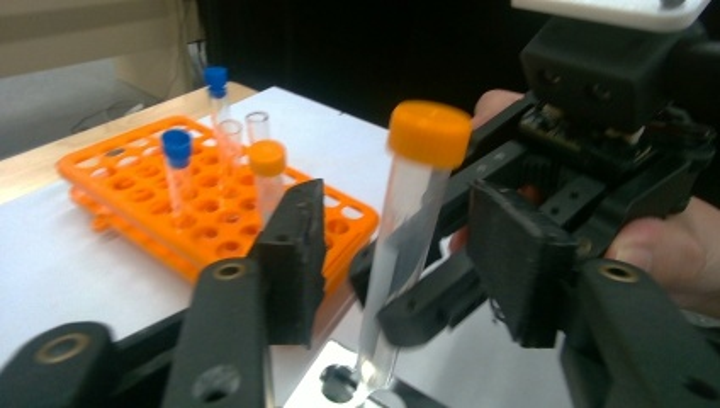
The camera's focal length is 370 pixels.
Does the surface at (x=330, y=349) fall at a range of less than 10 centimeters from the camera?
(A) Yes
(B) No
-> B
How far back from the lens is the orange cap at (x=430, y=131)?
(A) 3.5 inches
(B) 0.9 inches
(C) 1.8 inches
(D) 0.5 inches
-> A
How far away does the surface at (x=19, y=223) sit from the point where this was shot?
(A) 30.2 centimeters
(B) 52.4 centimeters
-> A
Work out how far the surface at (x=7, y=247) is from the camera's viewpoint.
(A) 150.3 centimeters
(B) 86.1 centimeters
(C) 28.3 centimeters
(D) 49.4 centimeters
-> C
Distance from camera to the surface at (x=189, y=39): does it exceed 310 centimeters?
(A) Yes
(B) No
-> B
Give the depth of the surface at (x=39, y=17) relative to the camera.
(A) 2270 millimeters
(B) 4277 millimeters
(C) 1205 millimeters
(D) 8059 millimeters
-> C
